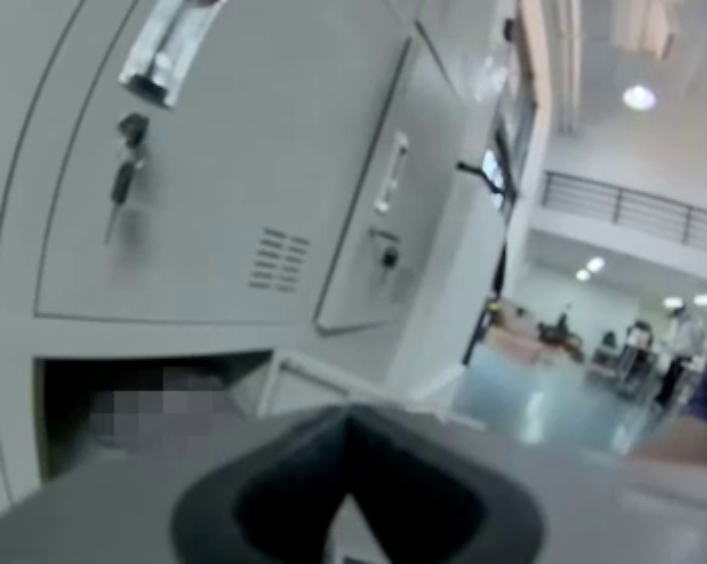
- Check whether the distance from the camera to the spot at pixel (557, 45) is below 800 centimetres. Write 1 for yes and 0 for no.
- 1
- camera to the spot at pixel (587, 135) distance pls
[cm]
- The depth is 464.7 centimetres.
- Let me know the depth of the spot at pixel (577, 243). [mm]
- Looks like 4962 millimetres.
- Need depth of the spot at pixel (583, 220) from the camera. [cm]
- The depth is 470.8 centimetres.
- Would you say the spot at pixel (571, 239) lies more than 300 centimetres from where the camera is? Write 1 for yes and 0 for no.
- 1
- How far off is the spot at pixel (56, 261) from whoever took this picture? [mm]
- Somewhere near 150 millimetres.
